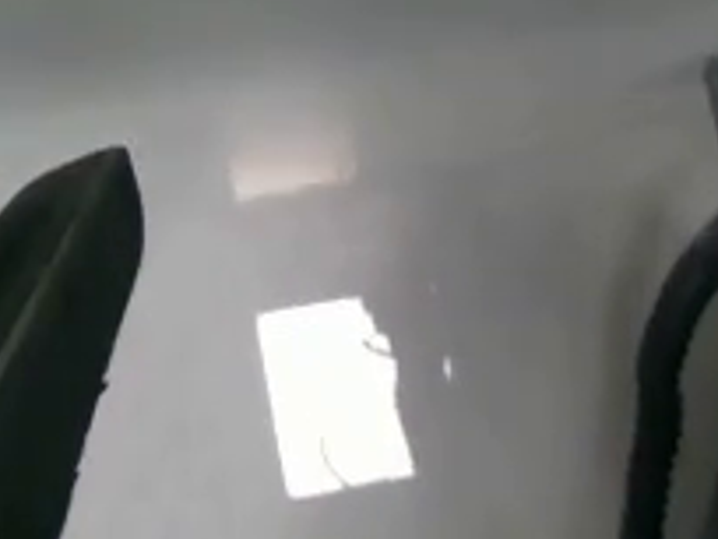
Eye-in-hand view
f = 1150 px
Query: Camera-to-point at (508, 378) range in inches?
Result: Approx. 26.8 in.
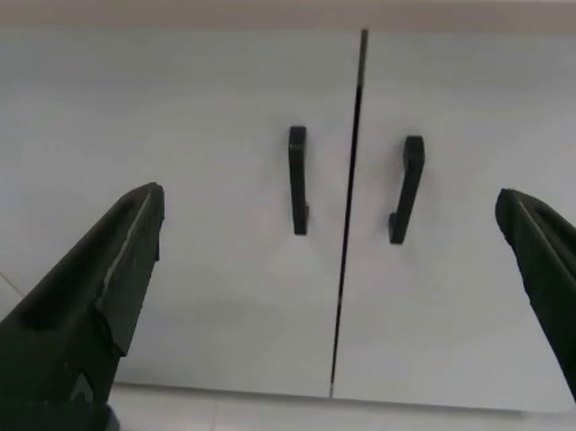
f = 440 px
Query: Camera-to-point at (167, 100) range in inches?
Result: Approx. 11.6 in.
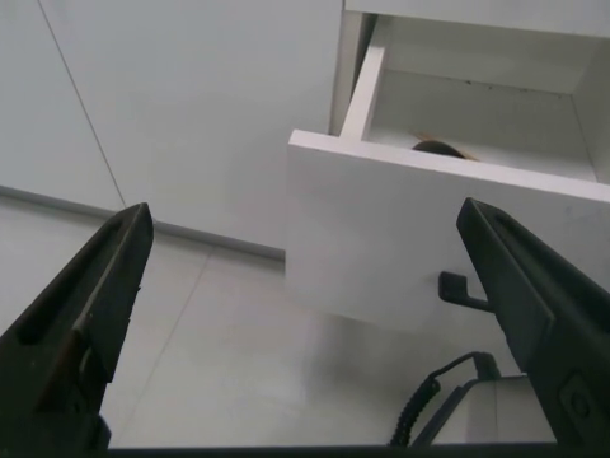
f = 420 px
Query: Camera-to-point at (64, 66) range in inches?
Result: Approx. 22.3 in.
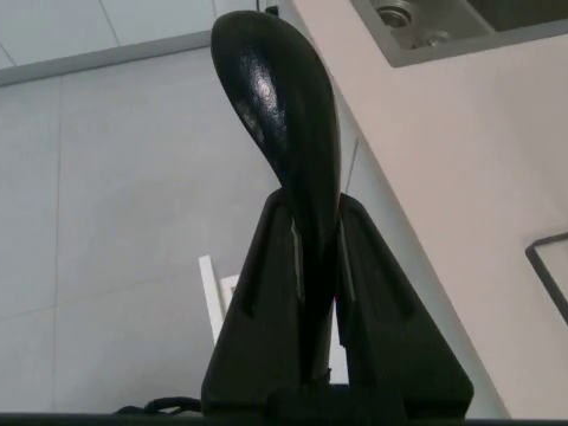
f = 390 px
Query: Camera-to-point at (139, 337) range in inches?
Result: Approx. 42.6 in.
